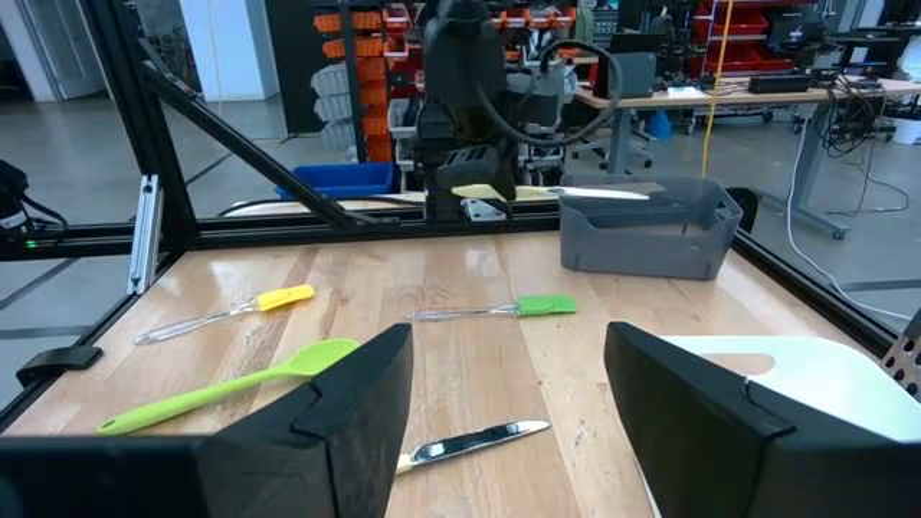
Q1. In this camera frame, is the knife near x=446, y=448 above or below where the gripper is pointing, i.e. should it move up or down? Format: JSON
A1. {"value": "down"}

Q2. In this camera frame, is the green spoon above or below where the gripper is pointing, i.e. should it move up or down? Format: JSON
A2. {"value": "down"}

Q3. does the gripper need to shift left to line up with the knife near x=446, y=448
Format: JSON
A3. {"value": true}

Q4. Estimate the camera's range to the green spoon. Give it in centimetres. Format: JSON
A4. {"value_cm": 40.5}

Q5. Work out how far left or right the green spoon is from the claw. Give it in centimetres. Format: JSON Count right as positive.
A5. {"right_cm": -14.2}

